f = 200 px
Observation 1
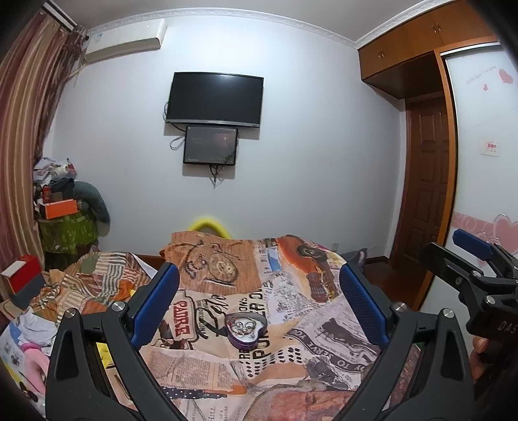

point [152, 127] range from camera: 1.32 metres.
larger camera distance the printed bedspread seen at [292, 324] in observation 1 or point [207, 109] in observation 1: Point [207, 109] in observation 1.
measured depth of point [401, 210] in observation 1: 1.86 metres.
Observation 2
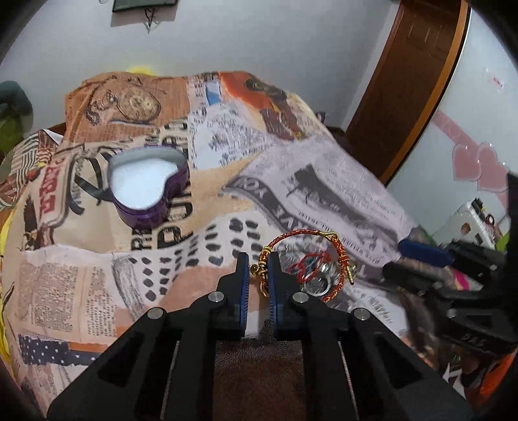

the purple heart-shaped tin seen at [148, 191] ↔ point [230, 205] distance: 0.09 metres.
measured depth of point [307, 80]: 1.44 metres.
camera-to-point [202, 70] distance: 1.08 metres.
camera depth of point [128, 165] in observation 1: 1.33 metres.
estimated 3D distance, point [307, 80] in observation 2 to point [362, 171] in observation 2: 1.54 metres.
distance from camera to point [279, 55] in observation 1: 1.39 metres.
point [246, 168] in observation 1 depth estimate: 1.56 metres.
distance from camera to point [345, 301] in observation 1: 0.52 metres.
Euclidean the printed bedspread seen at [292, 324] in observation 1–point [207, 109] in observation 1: 1.45 metres.
